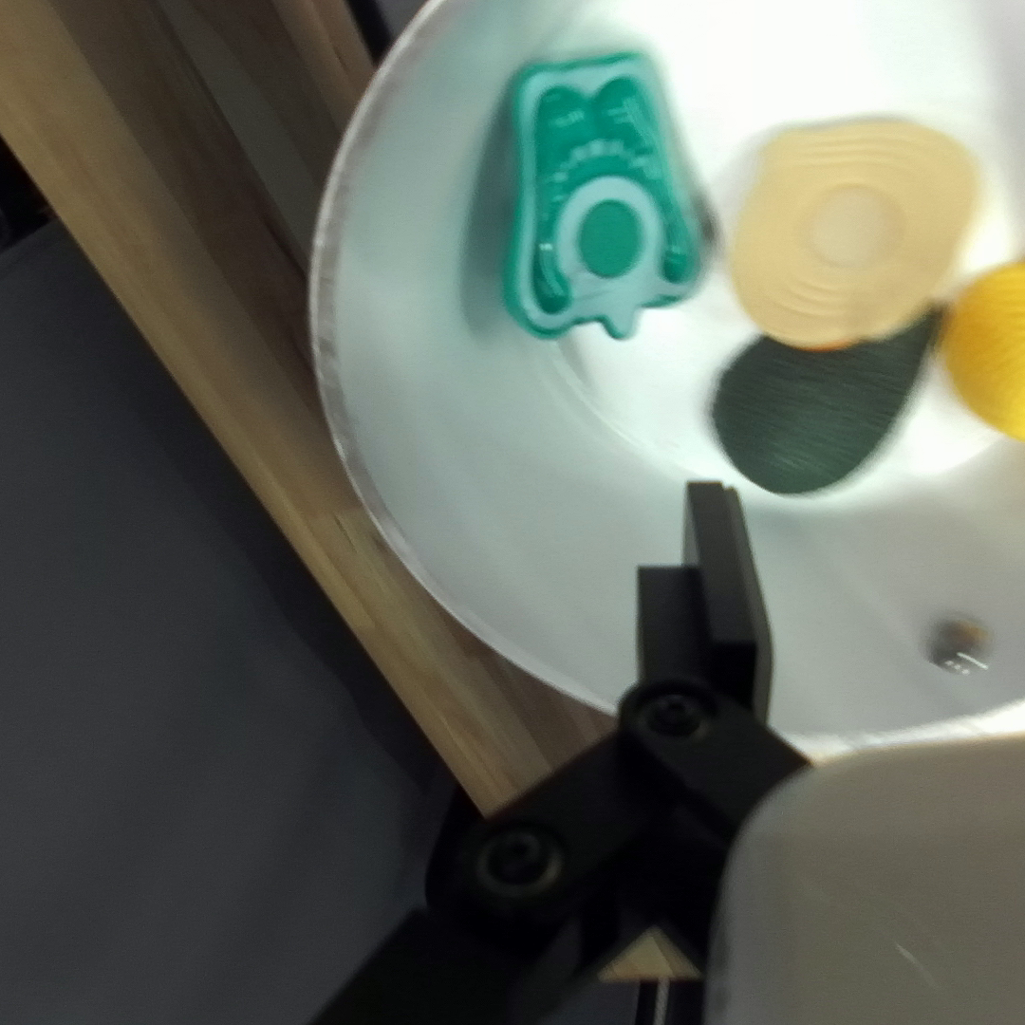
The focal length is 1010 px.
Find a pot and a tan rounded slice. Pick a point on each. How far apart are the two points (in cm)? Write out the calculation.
Pot: at (845, 597), depth ≈ 26.4 cm
Tan rounded slice: at (848, 228), depth ≈ 23.6 cm
Difference across the image ≈ 8.9 cm
Depth difference = 26.4 − 23.6 = 2.8 cm
Total distance = √(difference across the image² + depth difference²) = √(8.9² + 2.8²) = 9.3 cm
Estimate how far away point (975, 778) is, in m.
0.07
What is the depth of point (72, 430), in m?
0.45
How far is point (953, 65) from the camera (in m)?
0.21
